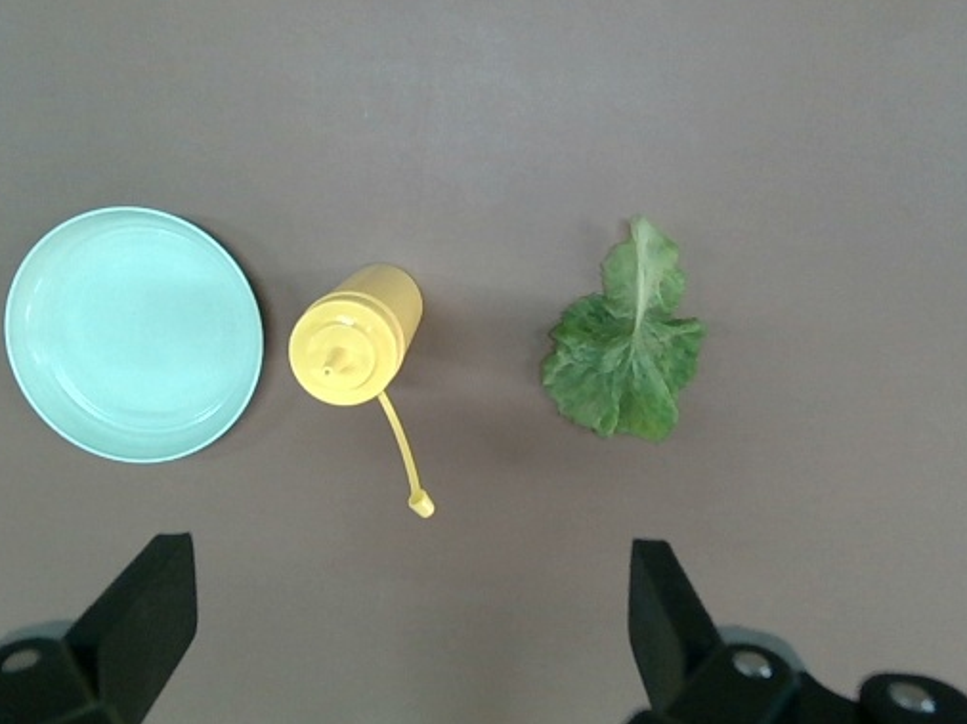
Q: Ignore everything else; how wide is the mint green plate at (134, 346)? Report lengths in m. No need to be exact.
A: 0.19
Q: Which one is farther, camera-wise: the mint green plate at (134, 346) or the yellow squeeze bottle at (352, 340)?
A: mint green plate
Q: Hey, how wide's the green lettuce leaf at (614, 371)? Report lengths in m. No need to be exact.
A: 0.11
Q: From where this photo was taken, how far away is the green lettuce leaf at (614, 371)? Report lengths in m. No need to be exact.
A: 0.56
